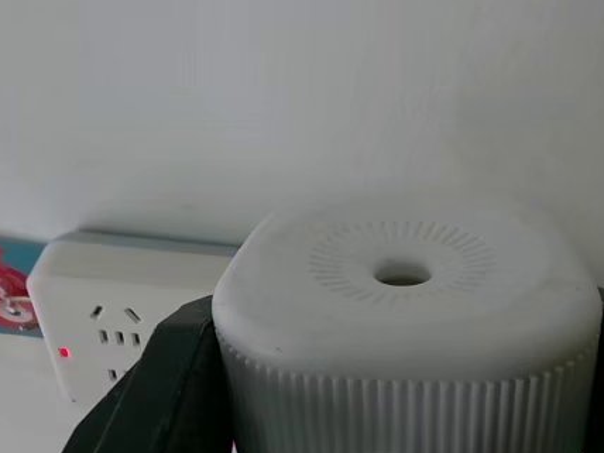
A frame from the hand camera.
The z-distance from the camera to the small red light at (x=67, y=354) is 23 centimetres.
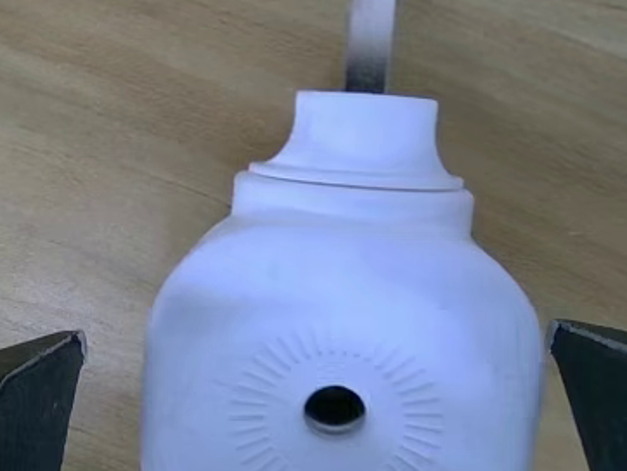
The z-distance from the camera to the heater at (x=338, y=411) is 9 centimetres.
